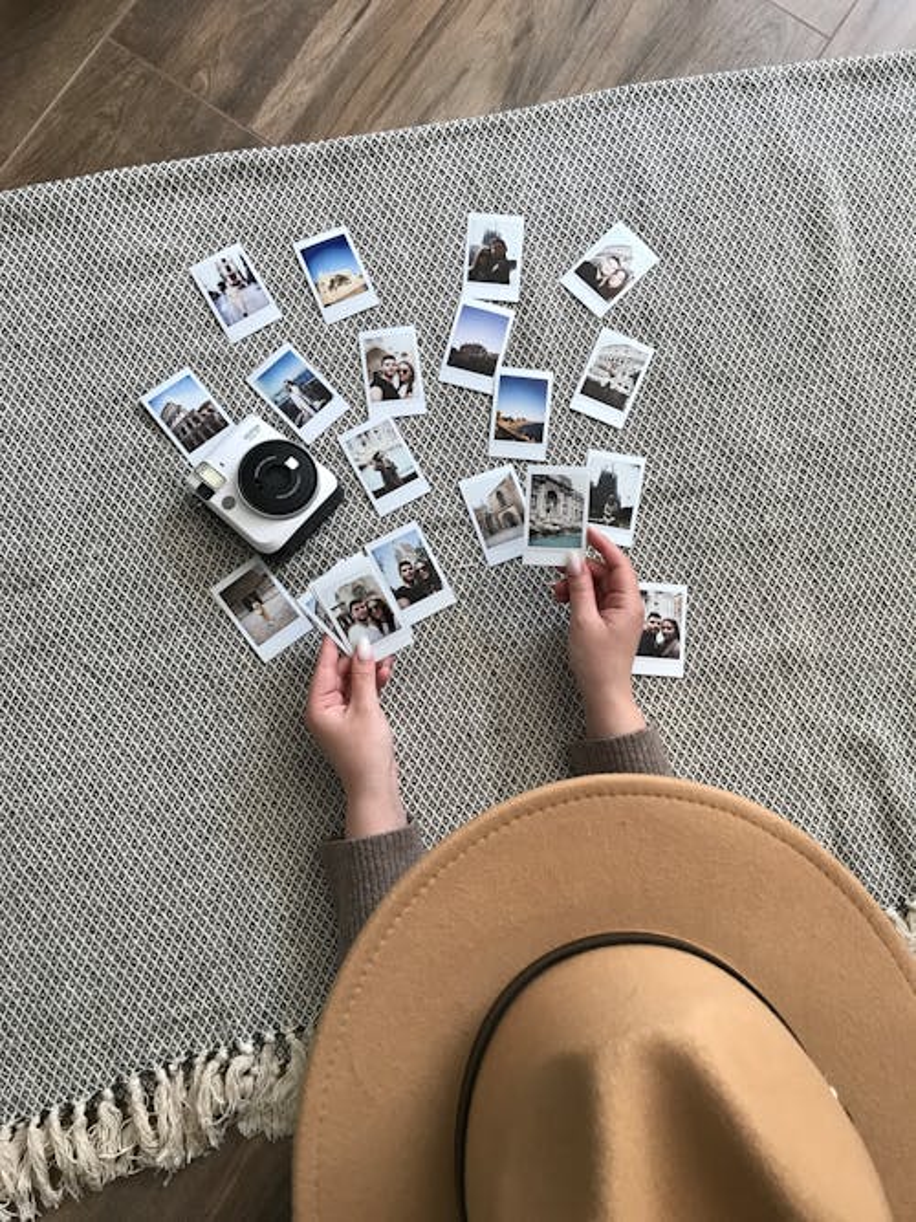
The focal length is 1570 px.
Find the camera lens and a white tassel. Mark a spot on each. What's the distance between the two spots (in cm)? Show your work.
Camera lens: at (277, 479), depth ≈ 137.3 cm
White tassel: at (169, 1118), depth ≈ 133.2 cm
Difference in the image plane ≈ 55.3 cm
Depth difference = 137.3 - 133.2 = 4.1 cm
Distance = sqrt(difference in the image plane^2 + depth difference^2) = sqrt(55.3^2 + 4.1^2) = 55.5 cm
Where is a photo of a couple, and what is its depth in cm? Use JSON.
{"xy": [392, 372], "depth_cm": 144.3}
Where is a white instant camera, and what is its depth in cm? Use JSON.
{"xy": [266, 486], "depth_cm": 137.1}
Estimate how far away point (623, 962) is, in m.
1.008
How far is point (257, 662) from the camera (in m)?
1.403
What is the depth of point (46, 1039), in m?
1.340
